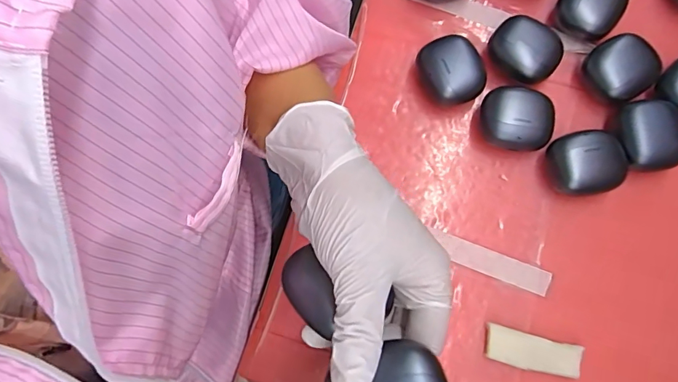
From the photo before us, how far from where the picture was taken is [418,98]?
376mm

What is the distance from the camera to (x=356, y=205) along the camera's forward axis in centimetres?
20.4

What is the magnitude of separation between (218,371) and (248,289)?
0.234ft

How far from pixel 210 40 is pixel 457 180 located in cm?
24.9

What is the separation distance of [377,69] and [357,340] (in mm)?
264

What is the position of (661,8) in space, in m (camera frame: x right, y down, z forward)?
(0.293, -0.165, 0.398)

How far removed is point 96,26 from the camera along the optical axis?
140 mm

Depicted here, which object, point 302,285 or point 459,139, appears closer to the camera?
point 302,285

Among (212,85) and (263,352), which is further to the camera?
(263,352)

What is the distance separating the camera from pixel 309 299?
0.736 ft

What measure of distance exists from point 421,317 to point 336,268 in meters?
0.052

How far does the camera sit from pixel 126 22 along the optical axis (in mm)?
146

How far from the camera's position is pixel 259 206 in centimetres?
40.4

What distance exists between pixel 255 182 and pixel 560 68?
0.285m

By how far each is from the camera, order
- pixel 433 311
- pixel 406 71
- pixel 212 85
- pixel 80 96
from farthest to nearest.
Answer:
pixel 406 71, pixel 433 311, pixel 212 85, pixel 80 96

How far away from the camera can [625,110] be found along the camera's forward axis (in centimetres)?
35.2

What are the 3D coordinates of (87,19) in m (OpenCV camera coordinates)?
(-0.079, -0.054, 0.138)

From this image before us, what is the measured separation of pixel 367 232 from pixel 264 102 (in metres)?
0.107

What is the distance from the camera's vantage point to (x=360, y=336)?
18.9cm

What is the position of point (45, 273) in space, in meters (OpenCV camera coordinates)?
(-0.094, 0.026, 0.140)

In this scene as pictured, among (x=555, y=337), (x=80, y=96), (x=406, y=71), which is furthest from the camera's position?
(x=406, y=71)

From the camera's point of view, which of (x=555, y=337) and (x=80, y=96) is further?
(x=555, y=337)

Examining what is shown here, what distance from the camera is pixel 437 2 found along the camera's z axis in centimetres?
39.2
